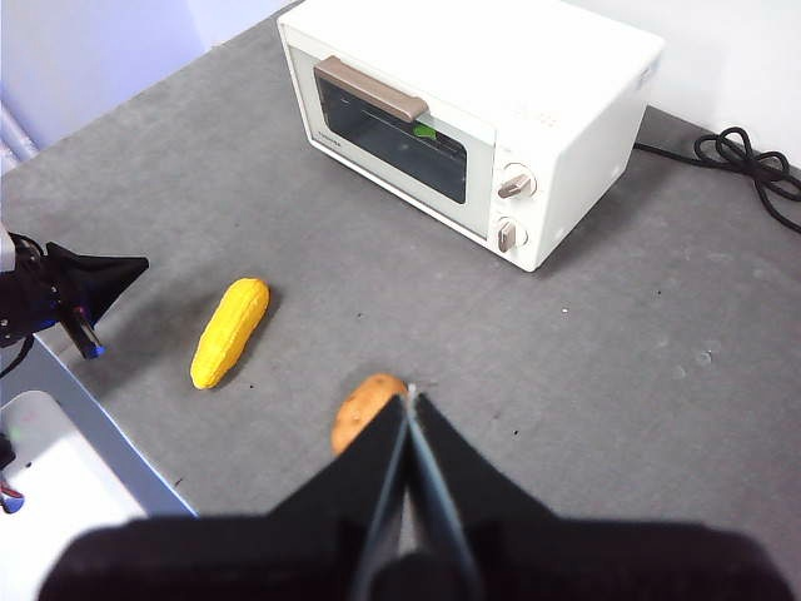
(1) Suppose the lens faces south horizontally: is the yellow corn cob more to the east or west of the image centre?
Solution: East.
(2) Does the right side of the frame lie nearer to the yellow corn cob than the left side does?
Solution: No.
